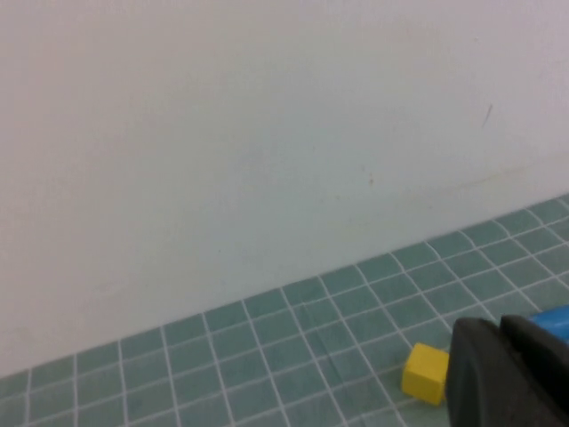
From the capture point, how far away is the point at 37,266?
1.884ft

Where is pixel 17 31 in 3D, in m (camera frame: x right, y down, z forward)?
(-0.218, -0.153, 0.441)

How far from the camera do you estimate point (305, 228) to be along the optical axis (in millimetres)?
669

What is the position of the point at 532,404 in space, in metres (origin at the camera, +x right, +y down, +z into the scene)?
(0.036, 0.027, 0.080)

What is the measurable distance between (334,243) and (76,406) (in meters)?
0.35

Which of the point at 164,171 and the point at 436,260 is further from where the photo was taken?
the point at 436,260

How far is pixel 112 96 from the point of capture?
19.61 inches

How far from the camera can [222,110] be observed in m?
0.54

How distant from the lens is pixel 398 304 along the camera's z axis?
0.66 meters

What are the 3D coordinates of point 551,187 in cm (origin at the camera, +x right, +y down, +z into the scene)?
(37.9, -4.7, 78.1)

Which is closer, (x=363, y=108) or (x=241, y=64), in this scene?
(x=241, y=64)

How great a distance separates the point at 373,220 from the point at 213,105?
0.27 m

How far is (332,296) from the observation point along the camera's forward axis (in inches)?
26.97

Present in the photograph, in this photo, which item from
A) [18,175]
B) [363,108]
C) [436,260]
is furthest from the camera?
[436,260]

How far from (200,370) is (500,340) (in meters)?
0.55

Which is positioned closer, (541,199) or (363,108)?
(363,108)

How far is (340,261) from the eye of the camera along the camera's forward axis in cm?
72.1

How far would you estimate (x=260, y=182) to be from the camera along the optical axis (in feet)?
2.00

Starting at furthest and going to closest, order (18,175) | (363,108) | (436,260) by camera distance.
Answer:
(436,260) > (363,108) > (18,175)

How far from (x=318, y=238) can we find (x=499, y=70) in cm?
29.1

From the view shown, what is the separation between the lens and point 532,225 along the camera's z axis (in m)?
0.75

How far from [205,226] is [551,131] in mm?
471

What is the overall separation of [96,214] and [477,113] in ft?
1.50
